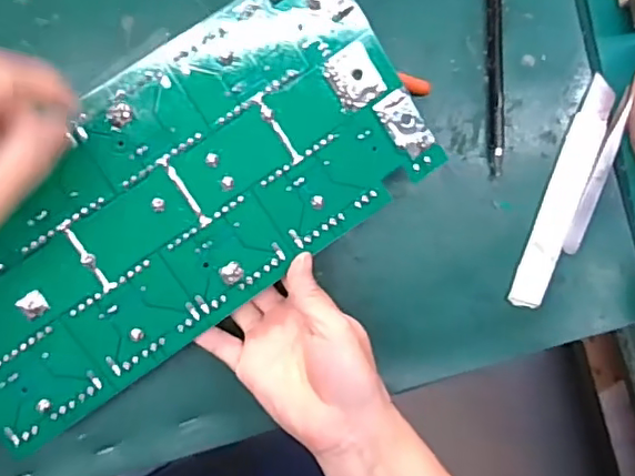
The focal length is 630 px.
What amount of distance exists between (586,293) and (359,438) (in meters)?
0.186

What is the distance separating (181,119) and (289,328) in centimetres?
13.2

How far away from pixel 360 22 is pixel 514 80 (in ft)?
0.417

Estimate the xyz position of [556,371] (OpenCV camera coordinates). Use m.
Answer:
(0.418, 0.231, 1.141)

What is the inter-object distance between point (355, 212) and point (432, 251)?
0.251 feet

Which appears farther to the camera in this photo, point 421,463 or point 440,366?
point 440,366

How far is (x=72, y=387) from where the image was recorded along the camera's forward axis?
340 millimetres

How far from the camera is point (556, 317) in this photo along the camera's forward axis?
0.415 metres

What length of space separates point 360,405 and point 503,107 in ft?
0.695

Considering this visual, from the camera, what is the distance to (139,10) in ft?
1.257

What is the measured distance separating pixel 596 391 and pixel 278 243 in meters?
0.943

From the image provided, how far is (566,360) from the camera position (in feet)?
3.714

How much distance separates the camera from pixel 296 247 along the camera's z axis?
13.99 inches

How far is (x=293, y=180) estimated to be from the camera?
0.350 meters

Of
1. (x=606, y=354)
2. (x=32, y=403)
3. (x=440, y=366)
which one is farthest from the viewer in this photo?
(x=606, y=354)

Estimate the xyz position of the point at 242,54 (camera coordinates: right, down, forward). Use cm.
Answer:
(-4.1, -9.9, 33.2)

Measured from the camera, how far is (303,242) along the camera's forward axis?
35.6cm

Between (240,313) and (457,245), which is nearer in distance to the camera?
(240,313)

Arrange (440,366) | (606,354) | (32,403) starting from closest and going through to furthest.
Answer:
(32,403), (440,366), (606,354)

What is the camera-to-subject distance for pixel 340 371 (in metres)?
0.336

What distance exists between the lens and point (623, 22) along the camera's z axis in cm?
41.4

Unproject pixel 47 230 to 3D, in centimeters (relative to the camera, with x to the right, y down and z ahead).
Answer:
(-14.1, -0.4, 32.3)

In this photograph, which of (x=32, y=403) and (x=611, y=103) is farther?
(x=611, y=103)
